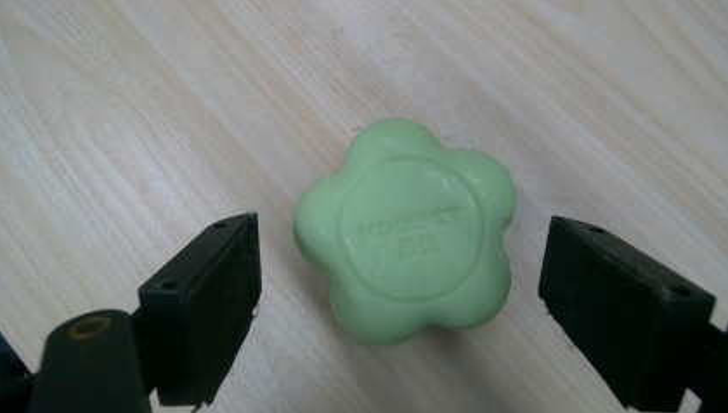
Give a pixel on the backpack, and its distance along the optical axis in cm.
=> I can't find the backpack in this picture.
Where in the image can you see the green flower-shaped soap?
=> (406, 231)
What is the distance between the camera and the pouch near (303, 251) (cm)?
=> This photo doesn't show any pouch.
Point (110, 332): more than 4 cm from the lens or not?
=> Yep.
How much distance separates the camera from point (623, 124) (cm)?
=> Point (623, 124) sits about 14.1 cm away.
